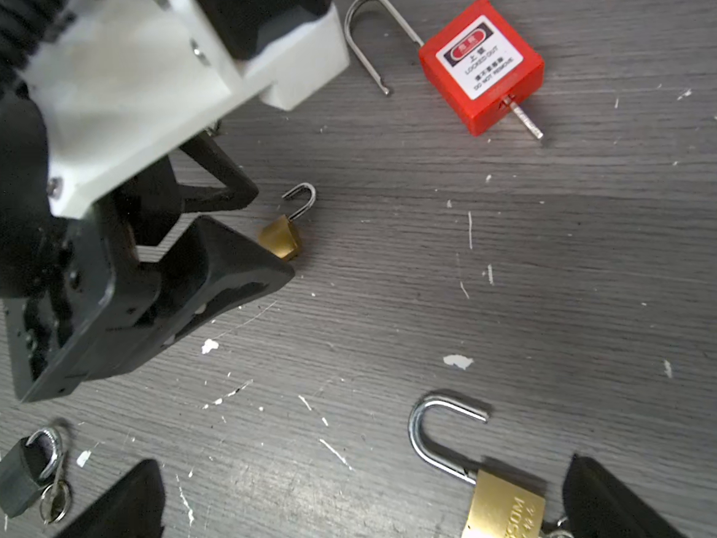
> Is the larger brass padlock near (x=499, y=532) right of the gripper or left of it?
right
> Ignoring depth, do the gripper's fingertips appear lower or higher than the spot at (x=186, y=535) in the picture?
higher
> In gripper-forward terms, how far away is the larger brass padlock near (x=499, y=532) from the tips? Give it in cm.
3.5
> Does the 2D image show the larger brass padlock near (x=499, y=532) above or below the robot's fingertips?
below
